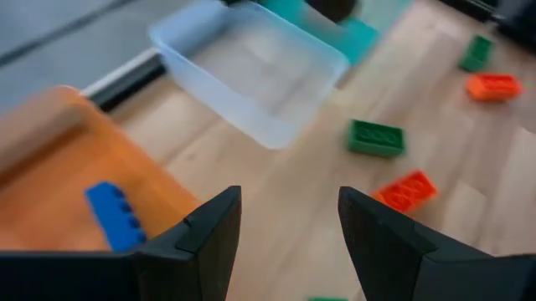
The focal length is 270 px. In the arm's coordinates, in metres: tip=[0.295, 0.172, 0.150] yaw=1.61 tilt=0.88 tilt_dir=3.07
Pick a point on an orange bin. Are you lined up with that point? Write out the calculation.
Orange bin: pixel (76, 179)
Going straight down, the gripper lands at: (260, 261)
Offset right in the image ≈ -0.181 m
Offset up in the image ≈ 0.072 m
Image right, in the arm's axes = (cos(yaw), sin(yaw)) = (cos(1.61), sin(1.61)) = (-0.039, 0.999)
Image up, in the arm's axes = (-sin(yaw), cos(yaw)) = (-0.999, -0.039)
Move = offset right × image right + offset up × image up = -0.181 × (-0.039, 0.999) + 0.072 × (-0.999, -0.039) = (-0.065, -0.184) m
Goal = tip + move = (0.295, 0.172) + (-0.065, -0.184) = (0.230, -0.012) m
Distance to move = √((-0.065)² + (-0.184)²) = 0.195 m
Lined up (within 0.02 m)? 0.195 ≥ 0.02, so no
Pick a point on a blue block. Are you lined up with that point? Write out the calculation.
Blue block: pixel (118, 216)
Going straight down, the gripper lands at: (260, 261)
Offset right in the image ≈ -0.121 m
Offset up in the image ≈ 0.028 m
Image right, in the arm's axes = (cos(yaw), sin(yaw)) = (cos(1.61), sin(1.61)) = (-0.039, 0.999)
Image up, in the arm's axes = (-sin(yaw), cos(yaw)) = (-0.999, -0.039)
Move = offset right × image right + offset up × image up = -0.121 × (-0.039, 0.999) + 0.028 × (-0.999, -0.039) = (-0.023, -0.122) m
Goal = tip + move = (0.295, 0.172) + (-0.023, -0.122) = (0.272, 0.050) m
Distance to move = √((-0.023)² + (-0.122)²) = 0.124 m
Lined up (within 0.02 m)? 0.124 ≥ 0.02, so no
